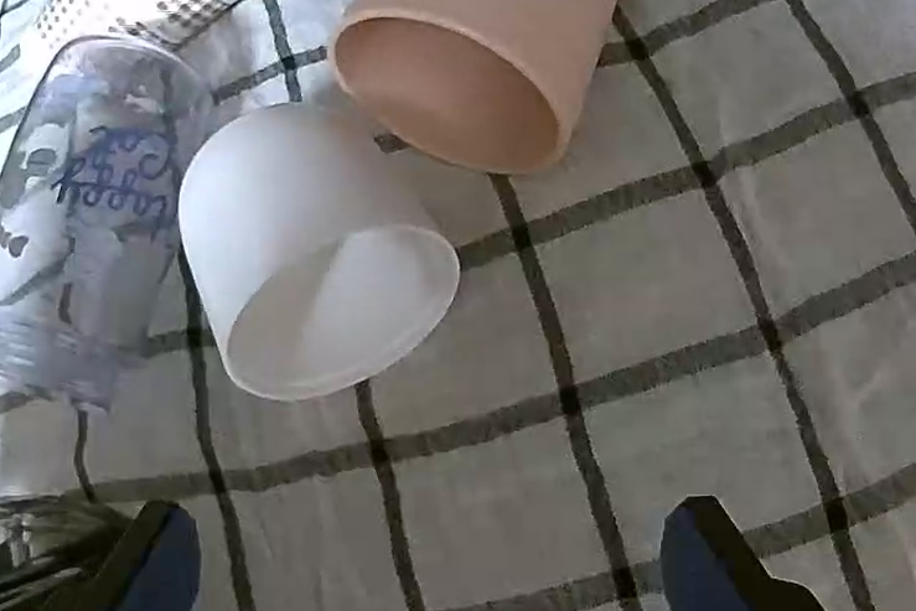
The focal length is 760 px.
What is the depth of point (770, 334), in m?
0.193
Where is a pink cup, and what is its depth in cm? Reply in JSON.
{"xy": [441, 65], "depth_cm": 22.6}
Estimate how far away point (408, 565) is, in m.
0.206
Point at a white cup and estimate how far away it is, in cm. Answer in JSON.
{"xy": [325, 272], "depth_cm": 19.4}
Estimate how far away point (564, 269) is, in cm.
22.0
